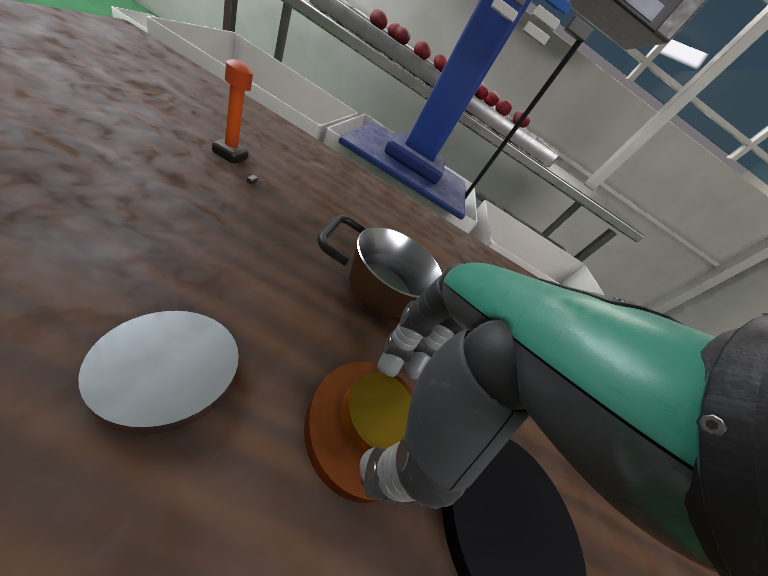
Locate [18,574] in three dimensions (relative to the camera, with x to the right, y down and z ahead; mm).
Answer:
(-154, 121, 116)

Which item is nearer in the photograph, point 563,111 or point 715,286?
point 563,111

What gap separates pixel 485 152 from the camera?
2.875 m

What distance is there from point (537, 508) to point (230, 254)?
1.181 feet

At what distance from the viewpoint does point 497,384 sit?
86mm

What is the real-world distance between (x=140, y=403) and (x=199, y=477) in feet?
0.180

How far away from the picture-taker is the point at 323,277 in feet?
1.026

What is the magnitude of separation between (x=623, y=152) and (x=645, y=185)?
1011 millimetres

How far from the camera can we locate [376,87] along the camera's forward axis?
2757mm

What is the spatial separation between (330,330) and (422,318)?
116 millimetres

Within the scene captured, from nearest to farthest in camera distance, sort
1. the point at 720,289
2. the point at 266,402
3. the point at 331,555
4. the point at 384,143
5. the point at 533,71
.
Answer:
the point at 331,555, the point at 266,402, the point at 384,143, the point at 533,71, the point at 720,289

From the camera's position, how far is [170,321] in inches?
7.66

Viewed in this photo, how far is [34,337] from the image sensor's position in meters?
0.167

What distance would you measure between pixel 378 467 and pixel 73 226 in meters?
0.295

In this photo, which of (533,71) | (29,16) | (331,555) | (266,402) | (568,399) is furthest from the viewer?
(533,71)

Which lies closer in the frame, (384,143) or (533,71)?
(384,143)

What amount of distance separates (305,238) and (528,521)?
350 mm

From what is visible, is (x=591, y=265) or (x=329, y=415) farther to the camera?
(x=591, y=265)

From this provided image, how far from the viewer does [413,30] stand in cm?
244.3

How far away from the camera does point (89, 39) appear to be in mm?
411

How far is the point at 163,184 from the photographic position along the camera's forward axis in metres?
0.293

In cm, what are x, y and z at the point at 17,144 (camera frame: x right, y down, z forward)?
(-32.6, -12.8, 24.5)

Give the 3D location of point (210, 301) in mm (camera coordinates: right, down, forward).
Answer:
(-147, 11, 233)
